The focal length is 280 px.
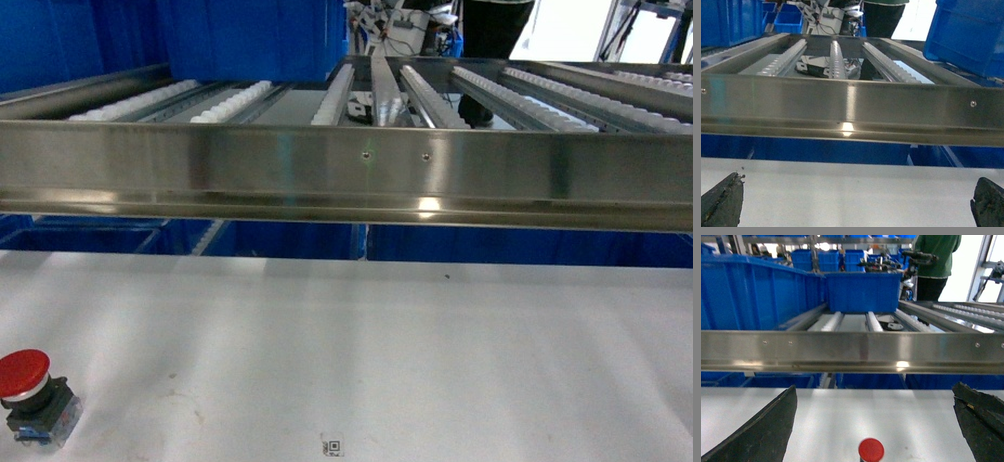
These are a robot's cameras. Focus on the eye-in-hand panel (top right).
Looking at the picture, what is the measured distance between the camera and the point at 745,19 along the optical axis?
99.4 centimetres

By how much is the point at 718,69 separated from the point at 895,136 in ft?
1.090

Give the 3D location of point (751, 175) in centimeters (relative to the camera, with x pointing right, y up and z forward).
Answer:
(-17.3, -10.7, 46.5)

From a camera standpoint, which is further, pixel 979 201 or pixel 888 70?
pixel 888 70

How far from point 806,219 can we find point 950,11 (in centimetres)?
49.8

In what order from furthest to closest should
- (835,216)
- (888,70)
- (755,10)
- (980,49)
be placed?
1. (755,10)
2. (888,70)
3. (980,49)
4. (835,216)

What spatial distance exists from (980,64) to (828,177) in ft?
1.128

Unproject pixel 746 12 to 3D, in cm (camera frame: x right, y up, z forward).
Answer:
(-38.6, 36.7, 99.5)

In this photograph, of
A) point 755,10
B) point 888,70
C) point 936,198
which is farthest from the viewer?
point 755,10

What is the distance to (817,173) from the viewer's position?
487 mm

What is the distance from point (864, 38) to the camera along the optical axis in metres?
1.360

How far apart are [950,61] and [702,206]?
615 mm

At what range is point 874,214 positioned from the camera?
419mm

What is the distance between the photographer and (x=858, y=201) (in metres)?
0.440

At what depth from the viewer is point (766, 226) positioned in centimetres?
37.7

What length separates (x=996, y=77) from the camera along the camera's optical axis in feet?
1.765

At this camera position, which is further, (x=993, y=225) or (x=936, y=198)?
(x=936, y=198)

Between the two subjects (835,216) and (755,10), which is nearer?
(835,216)

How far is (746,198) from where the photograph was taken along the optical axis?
1.366 ft

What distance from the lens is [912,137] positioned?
0.446m

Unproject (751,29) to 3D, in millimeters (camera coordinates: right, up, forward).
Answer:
(-395, 329, 1067)

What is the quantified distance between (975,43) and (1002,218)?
52.3 centimetres

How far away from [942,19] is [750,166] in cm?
51.4
